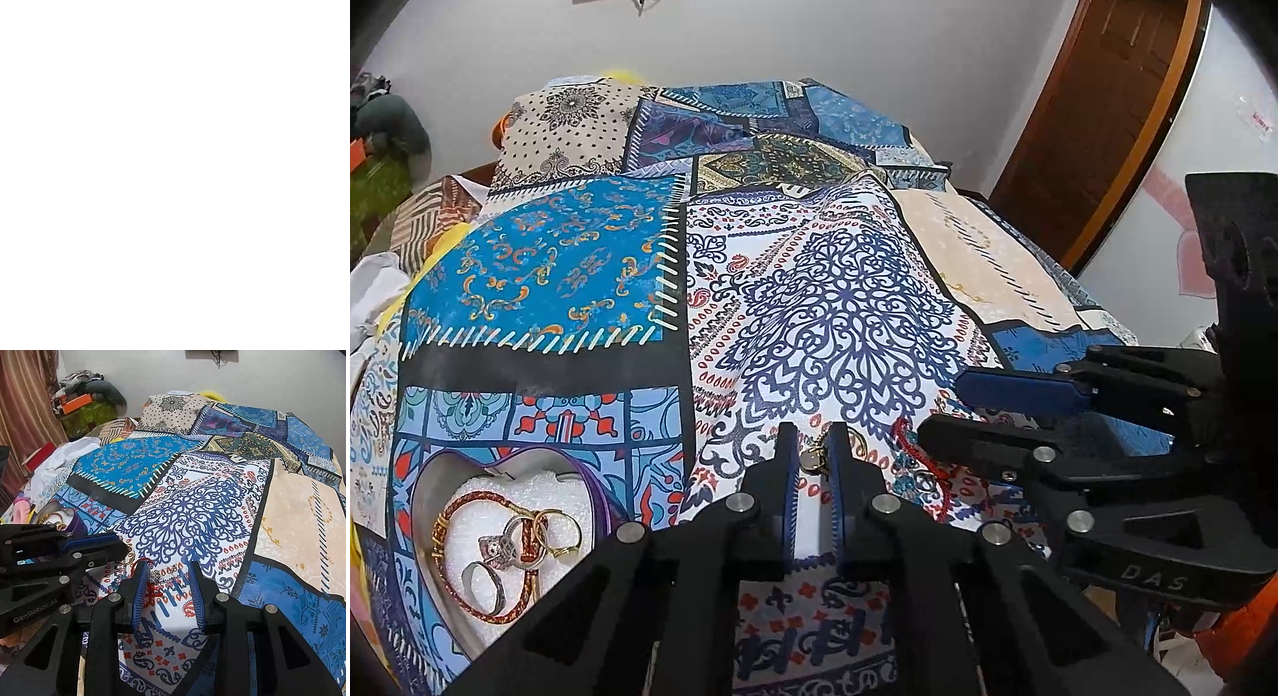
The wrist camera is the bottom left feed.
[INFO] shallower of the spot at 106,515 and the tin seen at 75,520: the tin seen at 75,520
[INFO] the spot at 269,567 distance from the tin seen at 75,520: 0.218 meters
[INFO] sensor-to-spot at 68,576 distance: 0.083 meters
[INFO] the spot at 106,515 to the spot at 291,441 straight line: 0.608 meters
